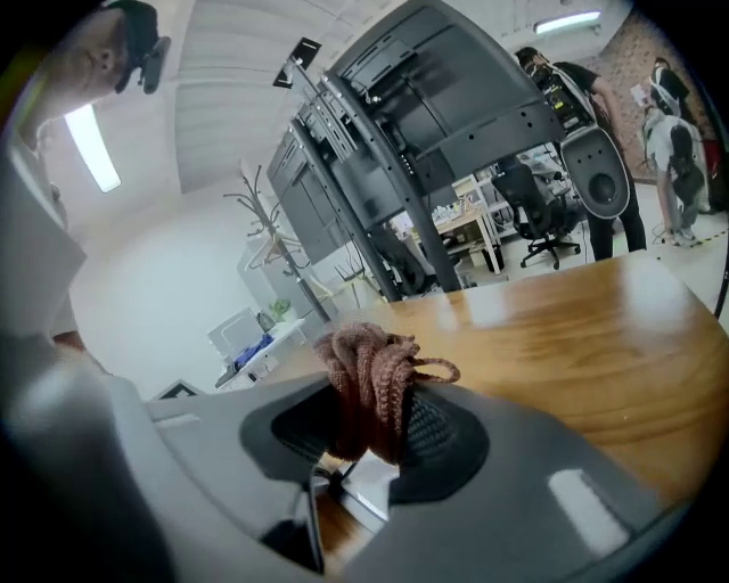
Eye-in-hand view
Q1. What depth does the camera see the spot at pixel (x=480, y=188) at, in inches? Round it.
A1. approx. 82 in

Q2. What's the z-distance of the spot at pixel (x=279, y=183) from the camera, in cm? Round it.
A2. approx. 83 cm

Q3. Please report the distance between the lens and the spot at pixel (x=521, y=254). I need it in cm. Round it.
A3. approx. 166 cm

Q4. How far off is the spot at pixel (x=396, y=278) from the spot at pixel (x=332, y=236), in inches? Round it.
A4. approx. 37 in

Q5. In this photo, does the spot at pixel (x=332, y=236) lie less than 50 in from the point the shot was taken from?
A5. yes

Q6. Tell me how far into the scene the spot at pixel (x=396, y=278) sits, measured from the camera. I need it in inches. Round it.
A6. approx. 61 in

